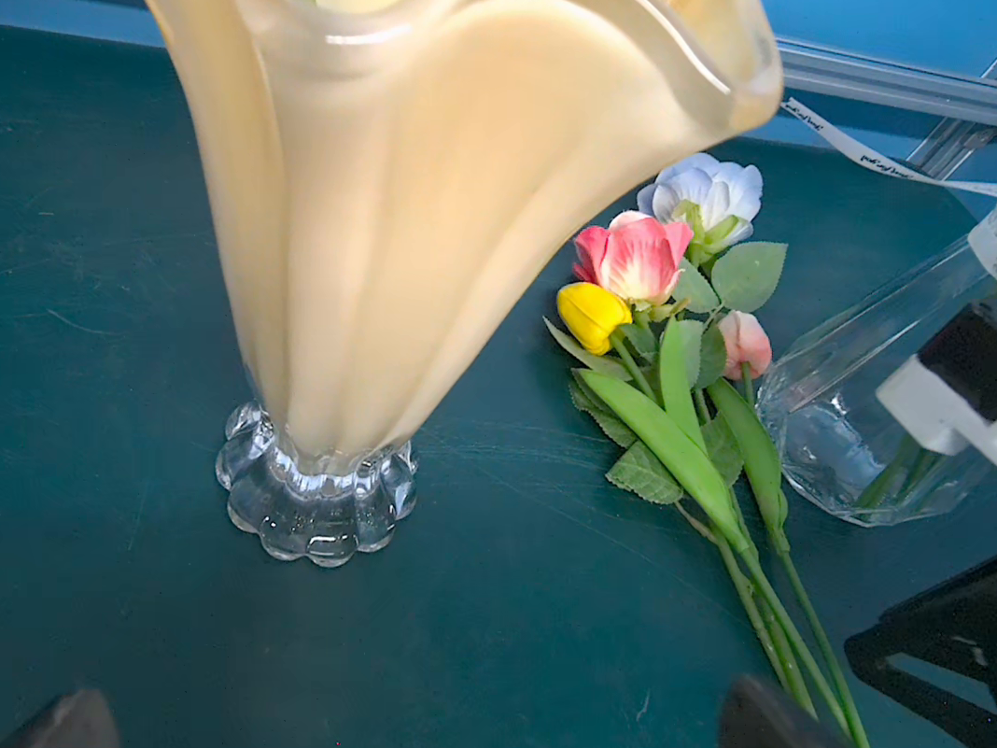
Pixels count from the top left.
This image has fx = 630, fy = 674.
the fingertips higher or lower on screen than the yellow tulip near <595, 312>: Lower
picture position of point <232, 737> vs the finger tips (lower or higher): Lower
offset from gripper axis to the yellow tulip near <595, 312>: Right: 9.7cm; down: 6.2cm
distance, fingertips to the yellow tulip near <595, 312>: 27.5cm
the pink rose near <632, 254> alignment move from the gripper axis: Right: 12.4cm; down: 4.2cm
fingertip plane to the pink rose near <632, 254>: 28.1cm
